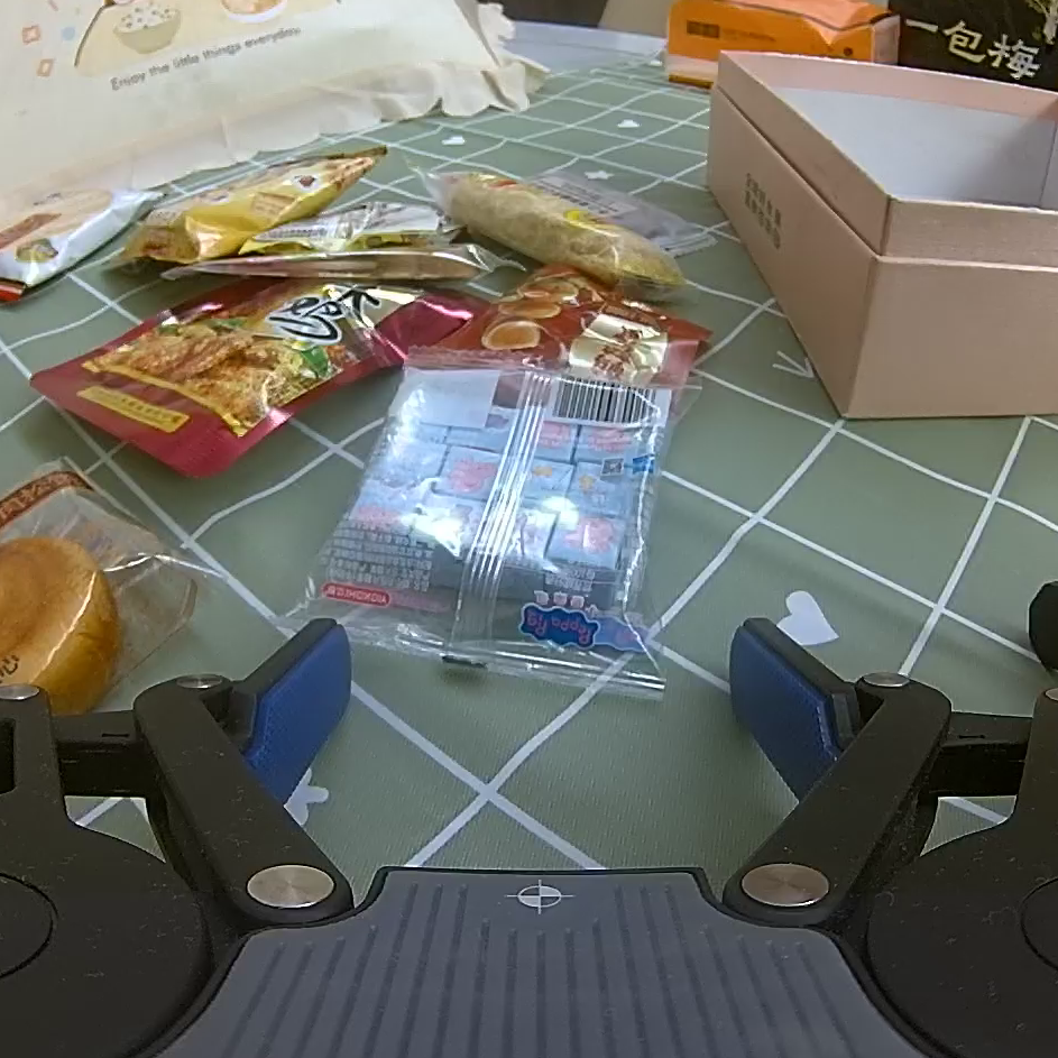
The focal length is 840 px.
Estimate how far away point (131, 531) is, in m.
0.18
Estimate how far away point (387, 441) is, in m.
0.20
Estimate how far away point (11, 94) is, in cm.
37.7
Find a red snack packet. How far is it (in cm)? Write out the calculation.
Position in the image: (562, 319)
Edges: (490, 305), (703, 344)
Span in the image = sqrt((703 - 490)^2 + (344 - 305)^2) = 217 px
Real span ≈ 6.5 cm
Depth = focal length * real span / span in the image = 840 * 6.5 / 217 = 25.2 cm
